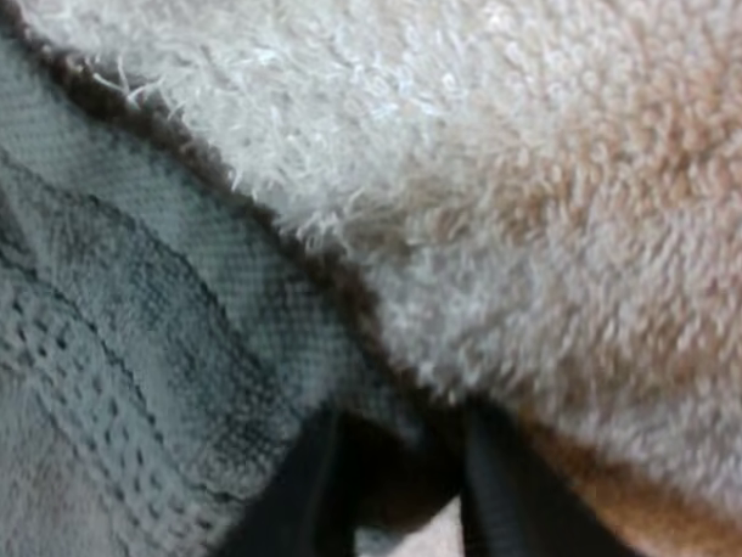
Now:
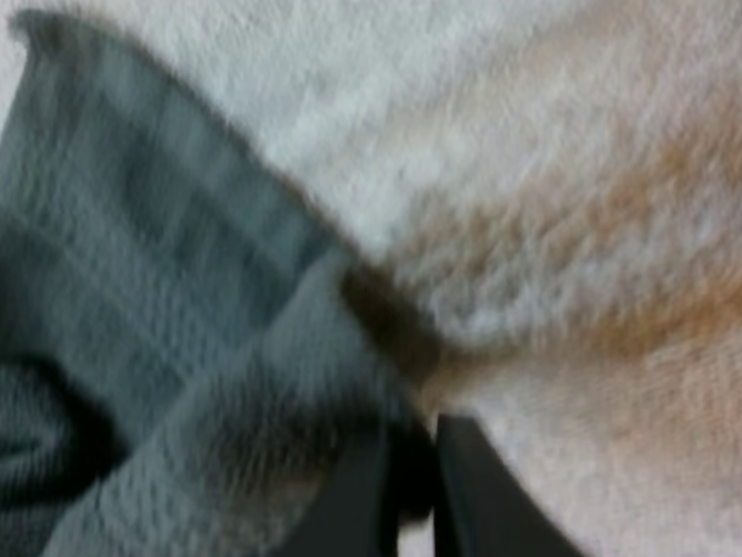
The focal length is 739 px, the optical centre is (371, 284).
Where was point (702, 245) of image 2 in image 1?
[475, 319]
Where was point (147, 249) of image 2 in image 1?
out of view
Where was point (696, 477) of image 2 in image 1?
out of view
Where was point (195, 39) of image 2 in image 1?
out of view
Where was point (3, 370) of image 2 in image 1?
out of view
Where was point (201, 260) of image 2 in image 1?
out of view
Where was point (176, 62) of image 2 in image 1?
out of view
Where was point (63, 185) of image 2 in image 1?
out of view
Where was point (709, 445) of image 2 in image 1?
out of view
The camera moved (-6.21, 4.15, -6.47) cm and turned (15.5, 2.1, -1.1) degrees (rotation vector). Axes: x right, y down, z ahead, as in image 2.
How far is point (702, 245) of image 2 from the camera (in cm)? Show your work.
Same point in image 1: (475, 319)
Lens distortion: small
Corrected for the turn = (475, 319) rotated by (-15.5, -2.1, 1.1) degrees = (449, 528)
Parallax in y = 528 - 245 = 283 px
Pixels from centre = 528 - 284 = 244 px
Depth = (focal length * move down - pixels from centre * move ahead) / parallax = (739 * 4.15 - 244 * (-6.47)) / 283 = (3066.85 - (-1578.68)) / 283 = 4645.53 / 283 = 16.4 cm
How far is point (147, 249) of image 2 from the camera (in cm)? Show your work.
Same point in image 1: out of view, so can't triangulate
Estimated depth ~ 17.4 cm
